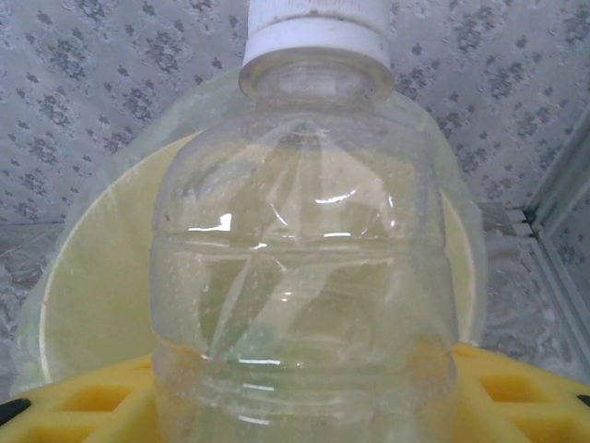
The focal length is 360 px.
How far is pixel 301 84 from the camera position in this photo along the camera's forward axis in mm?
74

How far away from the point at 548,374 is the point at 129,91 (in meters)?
0.50

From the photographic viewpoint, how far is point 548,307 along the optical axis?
488 millimetres

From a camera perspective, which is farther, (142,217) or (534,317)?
(534,317)

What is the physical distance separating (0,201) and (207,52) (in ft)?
1.59

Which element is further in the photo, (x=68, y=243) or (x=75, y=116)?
(x=75, y=116)

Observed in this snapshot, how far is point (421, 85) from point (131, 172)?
354 mm

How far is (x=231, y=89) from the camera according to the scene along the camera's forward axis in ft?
0.97

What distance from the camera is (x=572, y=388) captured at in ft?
0.21

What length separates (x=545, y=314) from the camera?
0.48m

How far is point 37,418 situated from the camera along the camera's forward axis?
5.9cm

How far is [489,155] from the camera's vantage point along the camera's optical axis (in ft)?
1.74

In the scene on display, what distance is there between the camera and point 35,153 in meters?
0.53

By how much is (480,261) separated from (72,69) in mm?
485

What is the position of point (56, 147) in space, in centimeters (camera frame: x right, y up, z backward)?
(-35.2, 11.0, -52.3)

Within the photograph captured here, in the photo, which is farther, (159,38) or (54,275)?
(159,38)

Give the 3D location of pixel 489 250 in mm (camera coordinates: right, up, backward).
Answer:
(298, -44, -552)
